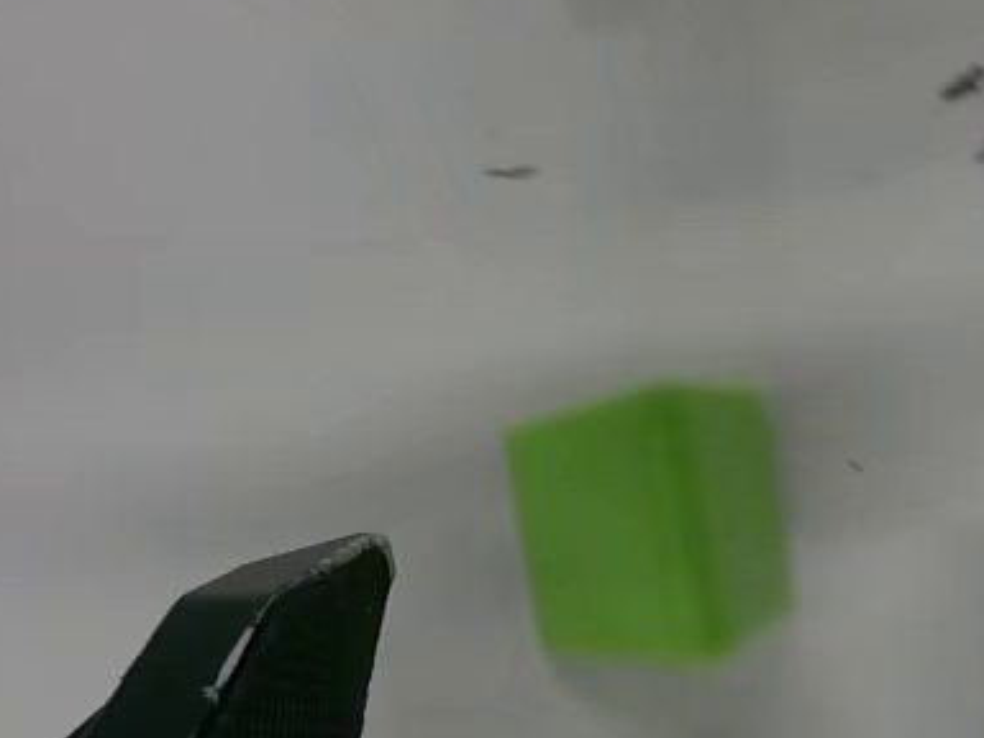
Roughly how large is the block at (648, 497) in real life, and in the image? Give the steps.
Actual size ≈ 3.4 cm
Edge pixels: (630, 391), (678, 664)
Size in the image = sqrt((678 - 630)^2 + (664 - 391)^2) = 277 px
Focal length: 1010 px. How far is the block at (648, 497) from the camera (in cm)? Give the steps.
Depth = focal length * actual size / size in the image = 1010 * 3.4 / 277 = 12.4 cm
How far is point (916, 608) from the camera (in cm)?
12.8
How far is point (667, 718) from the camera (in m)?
0.124
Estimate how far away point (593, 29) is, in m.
0.130
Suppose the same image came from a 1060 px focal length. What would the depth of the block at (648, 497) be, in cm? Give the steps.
Depth = focal length * actual size / size in the image = 1060 * 3.4 / 277 = 13.0 cm
